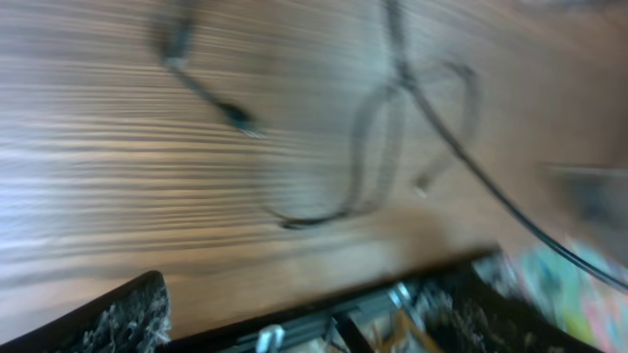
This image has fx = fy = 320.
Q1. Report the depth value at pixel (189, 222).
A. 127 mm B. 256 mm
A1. B.

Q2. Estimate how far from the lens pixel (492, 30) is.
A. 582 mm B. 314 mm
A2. B.

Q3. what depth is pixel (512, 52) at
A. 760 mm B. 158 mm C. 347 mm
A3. C.

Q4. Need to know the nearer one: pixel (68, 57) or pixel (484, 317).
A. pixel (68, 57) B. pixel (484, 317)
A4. B.

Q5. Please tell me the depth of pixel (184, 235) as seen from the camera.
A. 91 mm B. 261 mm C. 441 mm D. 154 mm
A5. B.

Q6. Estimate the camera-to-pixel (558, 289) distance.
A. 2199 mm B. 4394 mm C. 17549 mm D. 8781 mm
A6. A.

